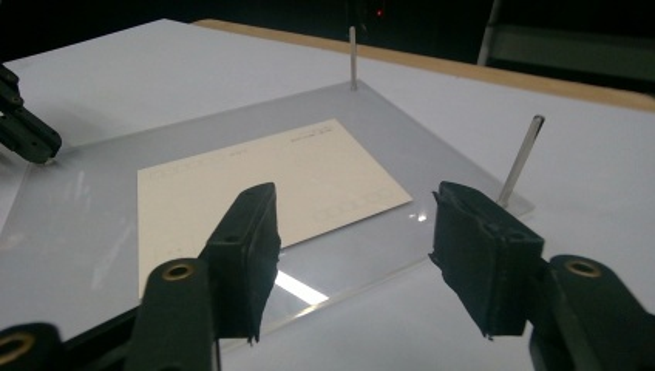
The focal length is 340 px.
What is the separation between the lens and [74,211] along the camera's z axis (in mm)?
247

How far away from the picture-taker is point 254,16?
148.6cm

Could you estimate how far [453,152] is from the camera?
28.6cm

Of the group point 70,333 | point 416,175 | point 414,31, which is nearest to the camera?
point 70,333

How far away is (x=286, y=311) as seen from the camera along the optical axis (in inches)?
7.10

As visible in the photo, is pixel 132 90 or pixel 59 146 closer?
pixel 59 146

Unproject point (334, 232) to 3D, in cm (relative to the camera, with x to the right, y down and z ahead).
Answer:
(0.6, 3.0, 22.2)

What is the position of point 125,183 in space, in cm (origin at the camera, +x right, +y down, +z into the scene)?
(-16.1, -0.3, 26.9)

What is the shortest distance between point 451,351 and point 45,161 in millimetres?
335

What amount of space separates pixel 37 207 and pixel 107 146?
0.274 feet

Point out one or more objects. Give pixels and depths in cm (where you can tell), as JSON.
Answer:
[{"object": "cream card", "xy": [232, 175], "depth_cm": 27.1}, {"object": "clear acrylic plate", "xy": [85, 232]}]

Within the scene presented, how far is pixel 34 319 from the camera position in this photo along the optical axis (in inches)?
7.19

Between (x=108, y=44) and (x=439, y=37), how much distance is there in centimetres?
162.5

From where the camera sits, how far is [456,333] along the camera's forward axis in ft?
0.552

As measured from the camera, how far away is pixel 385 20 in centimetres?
201.0

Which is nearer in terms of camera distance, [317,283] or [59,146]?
[317,283]

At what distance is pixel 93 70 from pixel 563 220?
1.876 feet

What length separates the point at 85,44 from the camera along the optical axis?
55.4 centimetres
